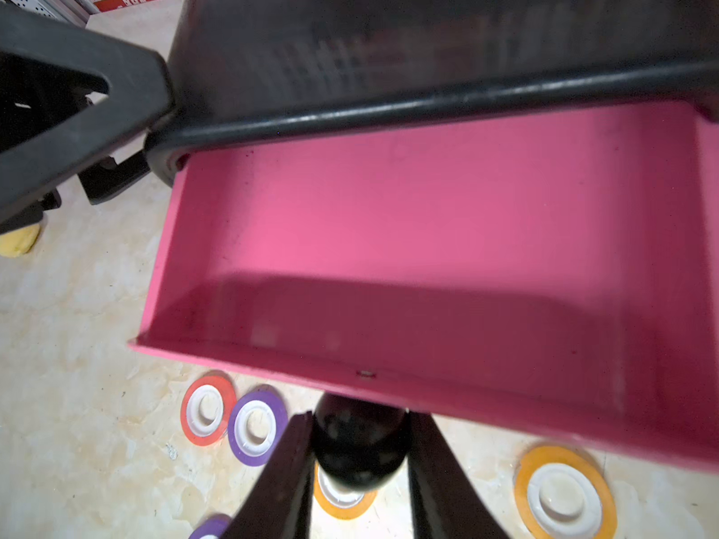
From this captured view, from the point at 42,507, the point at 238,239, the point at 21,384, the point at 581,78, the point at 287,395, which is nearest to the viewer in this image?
the point at 581,78

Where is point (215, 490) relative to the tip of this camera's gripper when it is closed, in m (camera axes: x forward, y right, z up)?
(0.168, -0.126, -0.130)

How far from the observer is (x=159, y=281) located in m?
0.116

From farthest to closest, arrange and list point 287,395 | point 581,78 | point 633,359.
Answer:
point 287,395 → point 633,359 → point 581,78

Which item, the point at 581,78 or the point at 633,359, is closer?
the point at 581,78

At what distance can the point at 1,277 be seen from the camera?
0.421 meters

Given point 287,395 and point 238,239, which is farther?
point 287,395

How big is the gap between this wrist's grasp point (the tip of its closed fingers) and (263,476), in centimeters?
3.3

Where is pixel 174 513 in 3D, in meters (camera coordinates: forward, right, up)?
(0.269, -0.166, -0.202)

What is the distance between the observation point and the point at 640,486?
0.189 meters

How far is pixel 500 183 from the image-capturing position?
0.108 m

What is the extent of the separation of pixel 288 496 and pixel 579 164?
12.6 cm

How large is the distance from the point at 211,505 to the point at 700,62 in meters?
0.365

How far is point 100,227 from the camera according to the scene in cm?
38.7

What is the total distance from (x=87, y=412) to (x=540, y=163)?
0.452 meters

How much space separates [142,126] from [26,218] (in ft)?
0.161

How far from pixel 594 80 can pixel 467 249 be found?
0.054 metres

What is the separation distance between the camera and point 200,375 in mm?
295

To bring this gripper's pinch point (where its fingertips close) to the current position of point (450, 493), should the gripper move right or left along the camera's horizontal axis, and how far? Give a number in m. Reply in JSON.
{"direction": "right", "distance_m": 0.020}

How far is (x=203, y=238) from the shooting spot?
0.129m

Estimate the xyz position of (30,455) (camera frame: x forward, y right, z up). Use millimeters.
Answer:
(330, -361, -191)

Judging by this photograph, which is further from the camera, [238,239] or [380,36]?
[238,239]

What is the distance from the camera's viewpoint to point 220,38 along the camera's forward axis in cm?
10.9

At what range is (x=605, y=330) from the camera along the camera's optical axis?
0.321 feet

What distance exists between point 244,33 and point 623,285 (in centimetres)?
15.1

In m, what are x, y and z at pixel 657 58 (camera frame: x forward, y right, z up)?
(0.068, 0.067, 0.044)

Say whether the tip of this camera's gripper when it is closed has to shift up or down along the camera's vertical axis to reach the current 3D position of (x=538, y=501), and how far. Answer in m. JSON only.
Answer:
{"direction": "down", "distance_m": 0.093}
